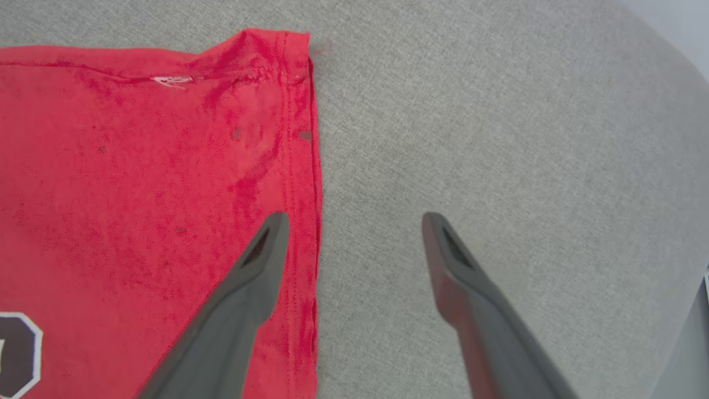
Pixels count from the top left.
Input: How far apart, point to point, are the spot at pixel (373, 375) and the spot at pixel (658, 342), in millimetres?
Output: about 235 mm
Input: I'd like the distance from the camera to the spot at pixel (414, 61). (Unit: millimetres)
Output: about 218 mm
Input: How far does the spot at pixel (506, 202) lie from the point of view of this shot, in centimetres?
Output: about 22.8 cm
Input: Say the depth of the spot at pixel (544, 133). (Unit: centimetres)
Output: about 23.5 cm
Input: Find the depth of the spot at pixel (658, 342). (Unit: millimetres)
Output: about 261 mm
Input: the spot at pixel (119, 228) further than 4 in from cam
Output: yep
